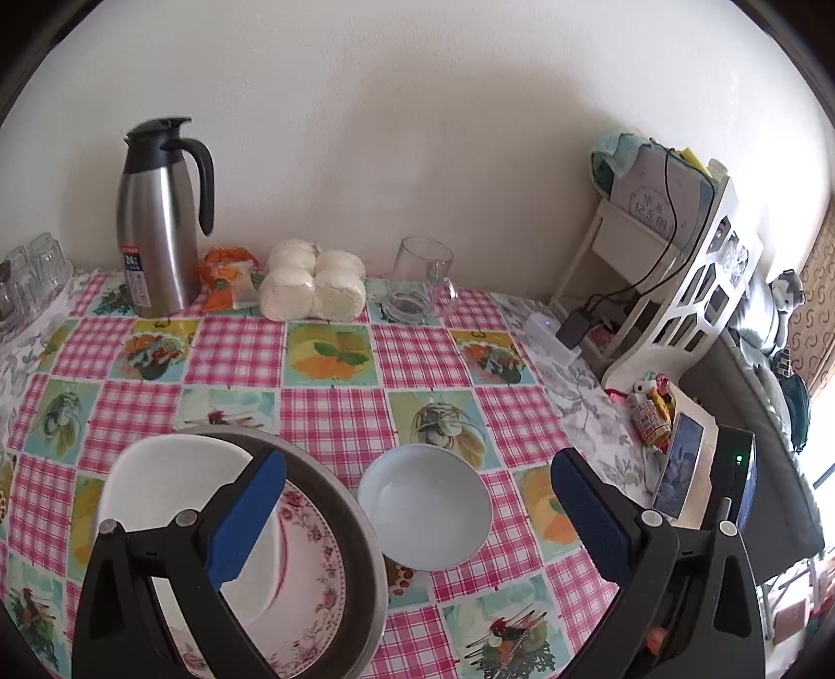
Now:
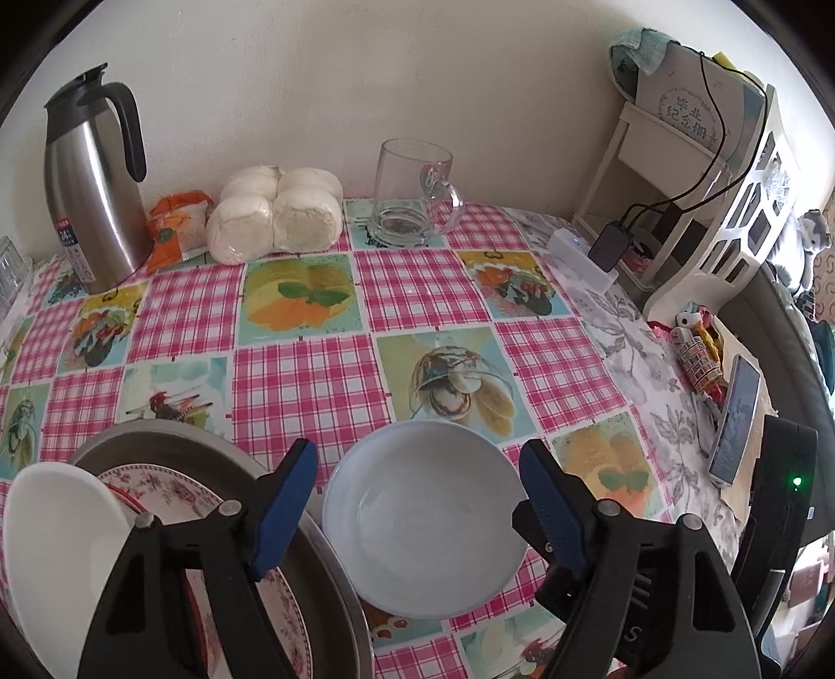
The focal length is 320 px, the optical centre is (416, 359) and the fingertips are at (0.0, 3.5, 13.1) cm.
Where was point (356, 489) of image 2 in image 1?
[378, 486]
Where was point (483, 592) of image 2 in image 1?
[460, 558]
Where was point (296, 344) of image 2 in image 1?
[329, 390]
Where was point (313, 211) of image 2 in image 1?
[346, 290]
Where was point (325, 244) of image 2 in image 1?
[351, 316]
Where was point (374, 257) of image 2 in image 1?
[387, 330]
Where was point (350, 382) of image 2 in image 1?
[368, 421]
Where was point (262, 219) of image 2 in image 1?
[307, 290]
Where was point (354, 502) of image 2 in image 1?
[376, 496]
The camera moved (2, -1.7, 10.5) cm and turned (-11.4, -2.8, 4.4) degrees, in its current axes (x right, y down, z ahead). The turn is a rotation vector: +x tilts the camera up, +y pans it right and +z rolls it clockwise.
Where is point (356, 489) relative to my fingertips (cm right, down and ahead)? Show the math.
In image 1: (378, 486)
Lens distortion: small
Corrected for the turn = (378, 486) rotated by (11.4, 2.8, -4.4) degrees = (402, 418)
Shift in y = 418 - 489 = -71 px
Pixels from centre = 418 - 359 = 59 px
Depth = (focal length * move down - pixels from centre * move ahead) / shift = (320 * (-1.7) - 59 * 10.5) / (-71) = (-544 - 619.5) / (-71) = -1163.5 / (-71) = 16.4 cm
Right of the camera ≈ -3.3 cm
Down from the camera ≈ 7.1 cm
From the fingertips = (right, down, depth) - fingertips = (-3.3, 7.1, 16.4) - (0.0, 3.5, 13.1) = (-3.3, 3.6, 3.3) cm
Would closing now pinch that exact spot? no
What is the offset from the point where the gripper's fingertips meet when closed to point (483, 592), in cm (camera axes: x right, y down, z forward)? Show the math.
In image 1: (460, 558)
Lens distortion: too large to triangulate
Depth by eye ≈ 13.5 cm
Right of the camera ≈ 3.6 cm
Down from the camera ≈ 12.4 cm
From the fingertips = (right, down, depth) - fingertips = (3.6, 12.4, 13.5) - (0.0, 3.5, 13.1) = (3.6, 8.9, 0.4) cm
Would closing now pinch that exact spot? no
